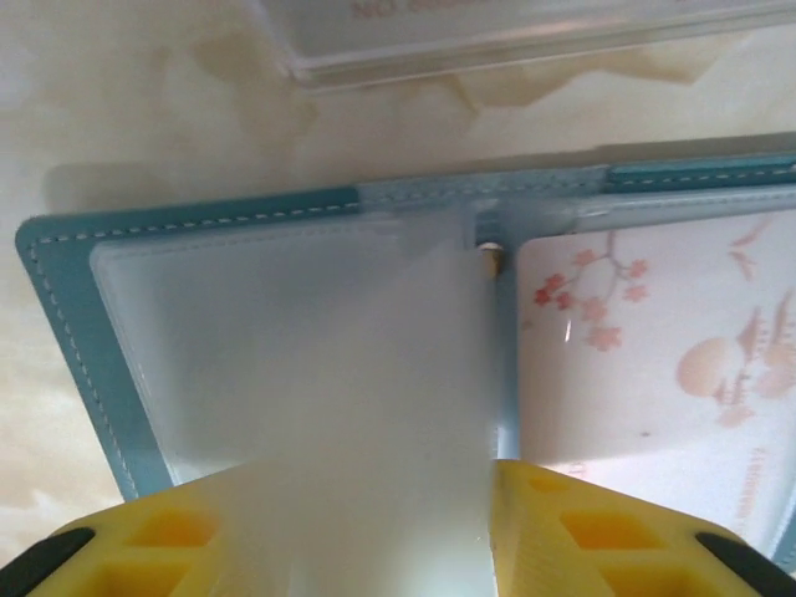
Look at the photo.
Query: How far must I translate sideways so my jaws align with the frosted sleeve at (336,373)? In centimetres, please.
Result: left 1.2 cm
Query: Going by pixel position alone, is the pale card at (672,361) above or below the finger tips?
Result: above
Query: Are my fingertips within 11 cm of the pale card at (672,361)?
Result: yes
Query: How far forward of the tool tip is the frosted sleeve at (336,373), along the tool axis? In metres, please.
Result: 0.014 m
